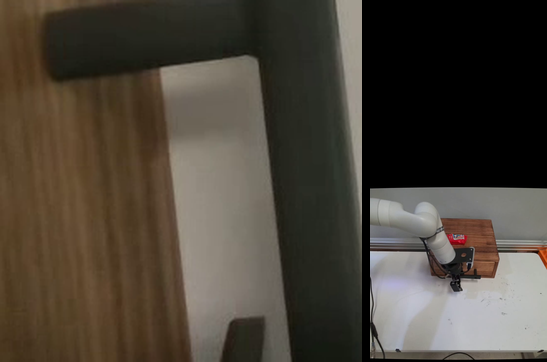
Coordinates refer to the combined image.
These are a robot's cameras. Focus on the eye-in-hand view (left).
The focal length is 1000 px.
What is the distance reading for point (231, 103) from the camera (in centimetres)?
26.3

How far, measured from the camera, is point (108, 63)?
0.204m

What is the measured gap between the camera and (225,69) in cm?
26.3

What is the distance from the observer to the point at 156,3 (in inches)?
7.92

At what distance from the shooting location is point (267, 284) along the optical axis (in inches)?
10.20
